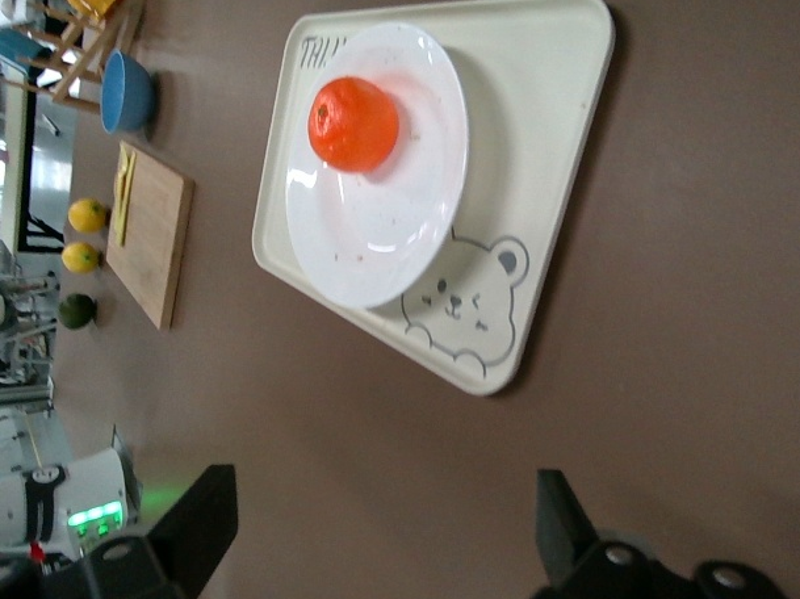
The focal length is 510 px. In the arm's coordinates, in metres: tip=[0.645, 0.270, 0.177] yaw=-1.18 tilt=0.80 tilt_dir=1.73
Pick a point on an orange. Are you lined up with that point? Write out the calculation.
Orange: pixel (354, 122)
Where the gripper would land if lowered straight down: (625, 406)
Gap right in the picture ≈ -0.179 m
Gap up in the picture ≈ 0.203 m
Picture right, in the arm's axes = (cos(yaw), sin(yaw)) = (cos(-1.18), sin(-1.18)) = (0.381, -0.925)
Picture up, in the arm's axes = (-sin(yaw), cos(yaw)) = (0.925, 0.381)
Move = gap right × picture right + gap up × picture up = -0.179 × (0.381, -0.925) + 0.203 × (0.925, 0.381) = (0.120, 0.243) m
Goal = tip + move = (0.645, 0.270) + (0.120, 0.243) = (0.765, 0.513) m
Distance to move = √(0.120² + 0.243²) = 0.271 m
Lined up (within 0.02 m)? 0.271 ≥ 0.02, so no
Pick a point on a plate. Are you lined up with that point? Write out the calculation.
Plate: pixel (393, 226)
Where the gripper would land if lowered straight down: (625, 406)
Gap right in the picture ≈ -0.193 m
Gap up in the picture ≈ 0.130 m
Picture right, in the arm's axes = (cos(yaw), sin(yaw)) = (cos(-1.18), sin(-1.18)) = (0.381, -0.925)
Picture up, in the arm's axes = (-sin(yaw), cos(yaw)) = (0.925, 0.381)
Move = gap right × picture right + gap up × picture up = -0.193 × (0.381, -0.925) + 0.130 × (0.925, 0.381) = (0.047, 0.228) m
Goal = tip + move = (0.645, 0.270) + (0.047, 0.228) = (0.692, 0.498) m
Distance to move = √(0.047² + 0.228²) = 0.233 m
Lined up (within 0.02 m)? 0.233 ≥ 0.02, so no
